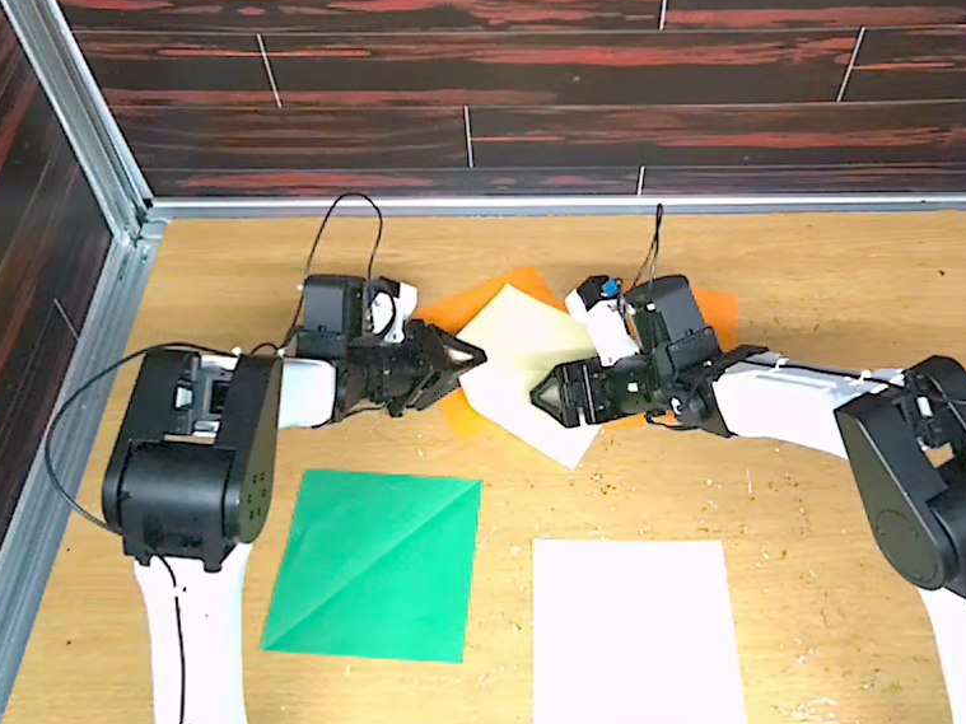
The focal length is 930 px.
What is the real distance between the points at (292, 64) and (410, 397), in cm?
41.5
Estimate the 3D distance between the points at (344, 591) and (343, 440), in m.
0.172
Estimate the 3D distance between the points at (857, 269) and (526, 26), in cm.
51.2
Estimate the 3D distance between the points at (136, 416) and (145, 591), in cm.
11.3
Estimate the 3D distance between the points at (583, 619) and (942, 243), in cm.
68.5
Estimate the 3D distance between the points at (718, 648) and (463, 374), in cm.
37.8
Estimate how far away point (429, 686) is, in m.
0.856
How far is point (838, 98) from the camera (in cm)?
112.9
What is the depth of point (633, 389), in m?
0.905
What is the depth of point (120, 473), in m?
0.596
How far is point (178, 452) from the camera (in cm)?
60.5
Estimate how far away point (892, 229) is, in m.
1.214
